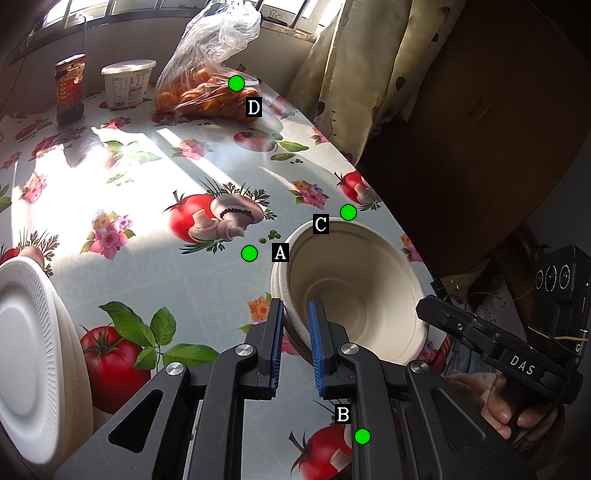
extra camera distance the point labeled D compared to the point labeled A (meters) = 0.116
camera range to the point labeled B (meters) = 0.041
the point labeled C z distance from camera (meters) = 0.308
